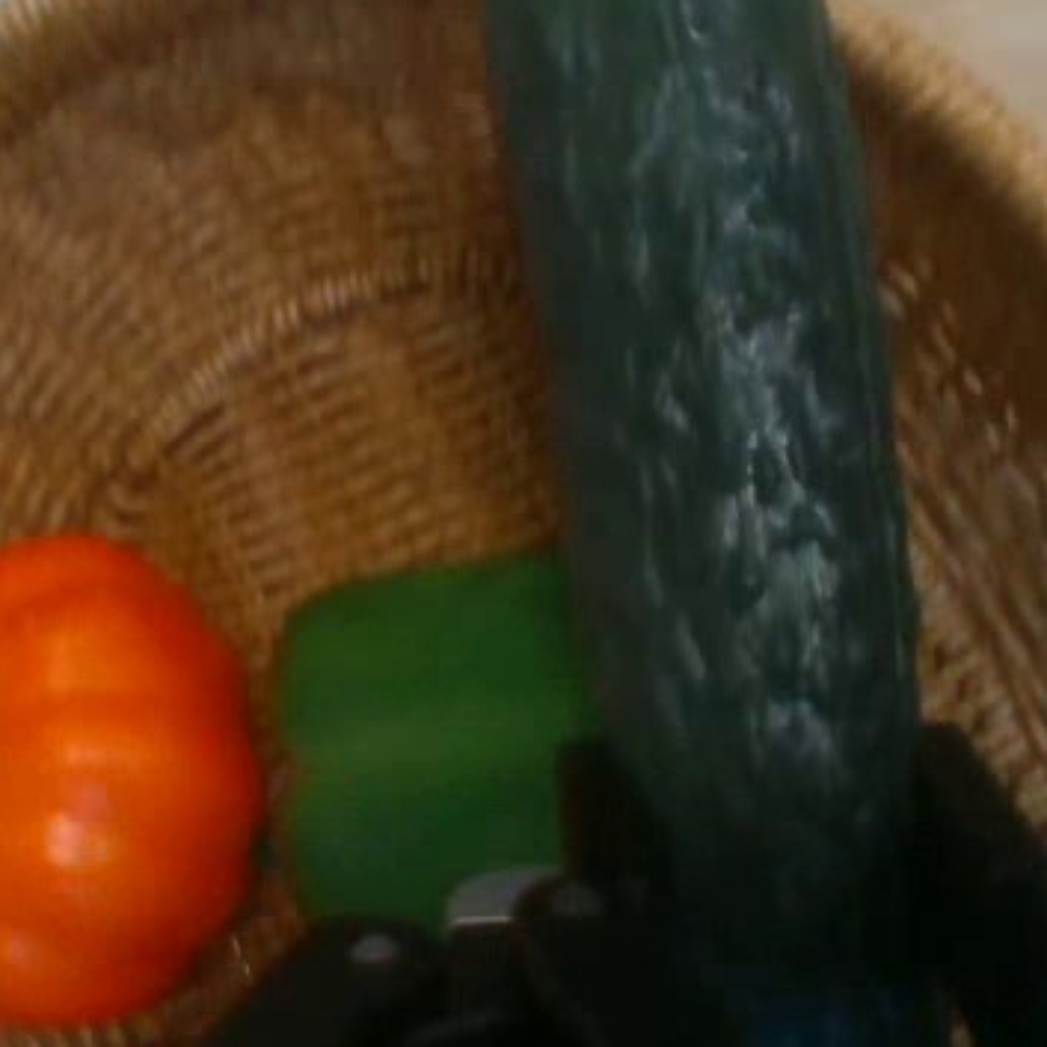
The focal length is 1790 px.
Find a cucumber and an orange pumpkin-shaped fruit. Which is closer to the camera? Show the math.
Cucumber: at (659, 40), depth ≈ 16.3 cm
Orange pumpkin-shaped fruit: at (40, 796), depth ≈ 26.7 cm
Depths: 16.3 < 26.7
Closer to the camera: cucumber
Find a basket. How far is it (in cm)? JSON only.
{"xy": [152, 268], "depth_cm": 31.6}
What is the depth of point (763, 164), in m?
0.16
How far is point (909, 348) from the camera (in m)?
0.27
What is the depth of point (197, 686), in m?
0.28
